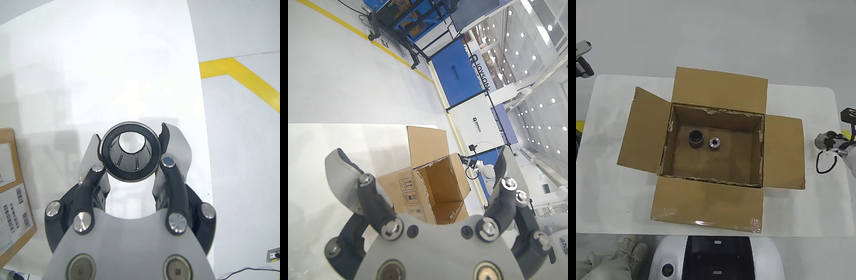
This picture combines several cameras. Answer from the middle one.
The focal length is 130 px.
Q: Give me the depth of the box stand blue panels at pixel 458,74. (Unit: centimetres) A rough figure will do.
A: Estimated at 317 cm.
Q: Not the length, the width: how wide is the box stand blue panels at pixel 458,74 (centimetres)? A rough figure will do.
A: Best guess: 88 cm.
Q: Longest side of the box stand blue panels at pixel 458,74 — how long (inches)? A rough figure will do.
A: Maybe 57 in.
